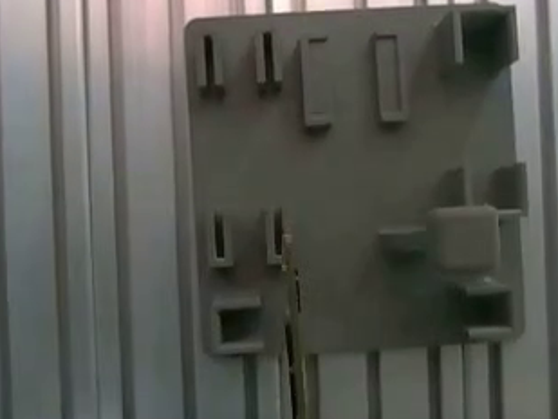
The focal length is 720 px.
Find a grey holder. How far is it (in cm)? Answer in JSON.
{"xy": [353, 130], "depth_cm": 45.6}
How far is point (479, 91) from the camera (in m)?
0.457
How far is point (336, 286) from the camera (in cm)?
45.7
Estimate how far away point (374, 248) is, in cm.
45.6
